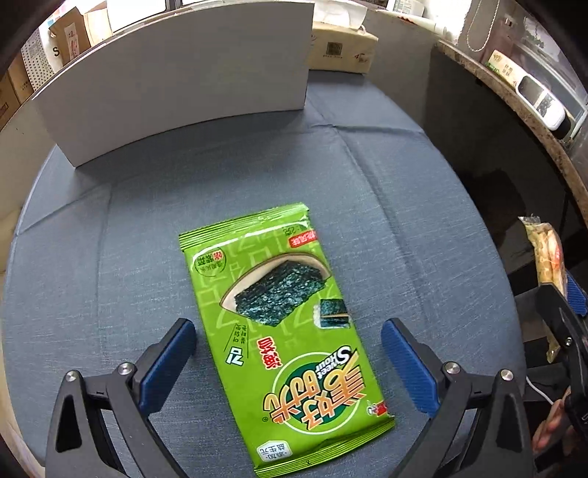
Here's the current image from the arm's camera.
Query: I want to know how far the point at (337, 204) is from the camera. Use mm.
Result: 153 mm.
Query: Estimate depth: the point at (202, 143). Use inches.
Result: 6.8 in.
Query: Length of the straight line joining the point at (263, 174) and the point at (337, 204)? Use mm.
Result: 59 mm.
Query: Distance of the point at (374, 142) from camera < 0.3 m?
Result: Yes.
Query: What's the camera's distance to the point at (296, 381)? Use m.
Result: 0.095 m.
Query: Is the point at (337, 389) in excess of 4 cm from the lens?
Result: Yes.
